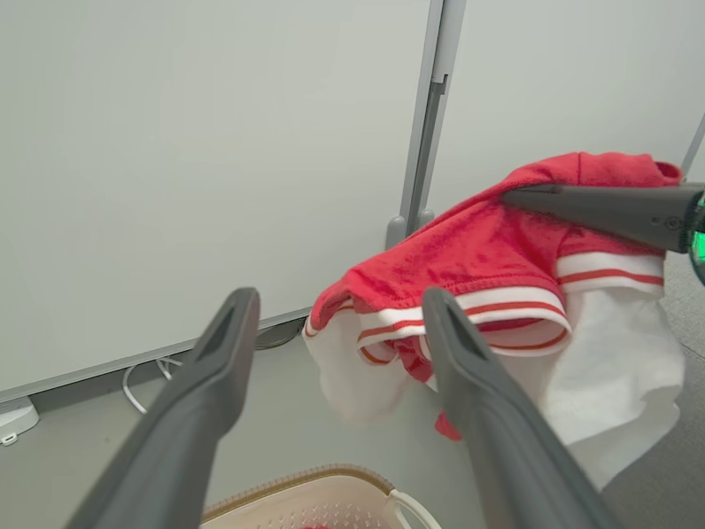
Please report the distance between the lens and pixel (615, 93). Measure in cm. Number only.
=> 101.0
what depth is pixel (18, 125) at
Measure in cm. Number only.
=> 48.3
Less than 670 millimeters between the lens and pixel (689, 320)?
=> Yes
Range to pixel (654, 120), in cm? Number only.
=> 114.6
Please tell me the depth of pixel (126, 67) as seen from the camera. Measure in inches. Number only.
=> 20.2
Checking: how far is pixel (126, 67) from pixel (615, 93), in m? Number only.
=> 1.039
